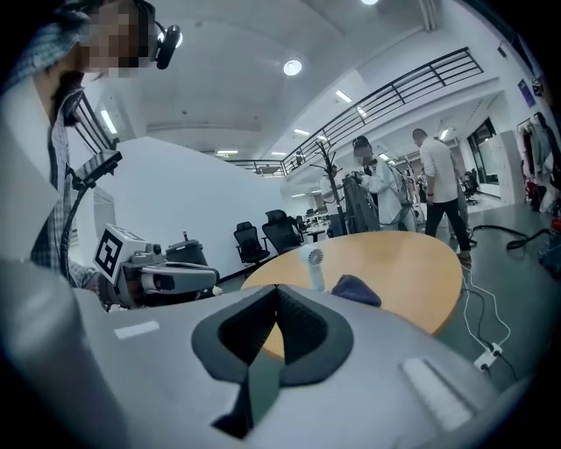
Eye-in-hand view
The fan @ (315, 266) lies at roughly 37.3 cm from the camera.
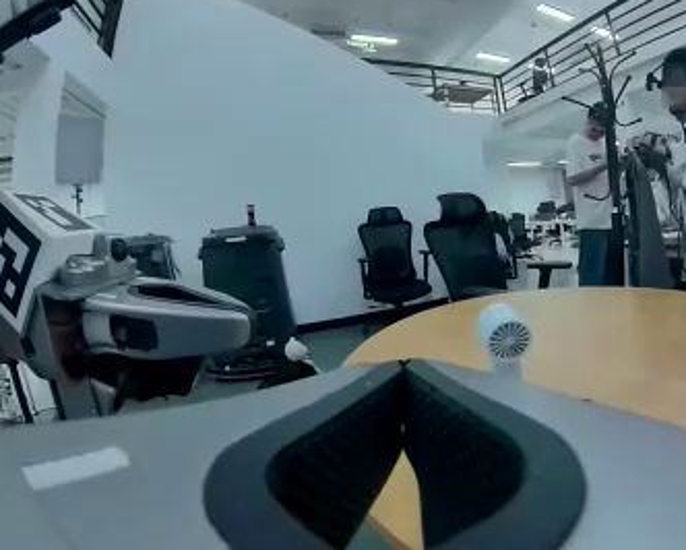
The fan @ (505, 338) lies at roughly 33.2 cm from the camera.
